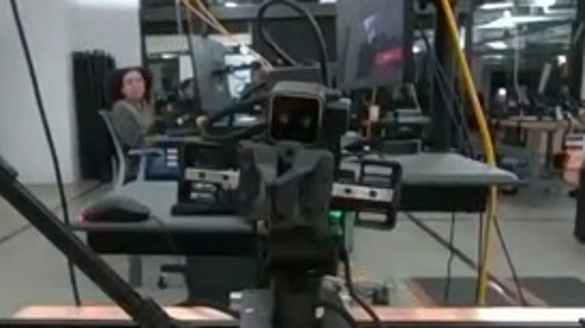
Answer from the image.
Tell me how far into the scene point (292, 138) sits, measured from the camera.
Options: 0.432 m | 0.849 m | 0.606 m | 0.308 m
0.606 m
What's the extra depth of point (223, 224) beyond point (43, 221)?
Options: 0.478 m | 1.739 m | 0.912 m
0.478 m
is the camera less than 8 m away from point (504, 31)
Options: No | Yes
Yes
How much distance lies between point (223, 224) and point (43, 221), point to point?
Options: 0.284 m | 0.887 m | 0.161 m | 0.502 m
0.502 m
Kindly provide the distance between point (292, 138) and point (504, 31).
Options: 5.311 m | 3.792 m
5.311 m
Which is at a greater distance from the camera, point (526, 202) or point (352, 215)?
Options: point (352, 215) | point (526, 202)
point (526, 202)
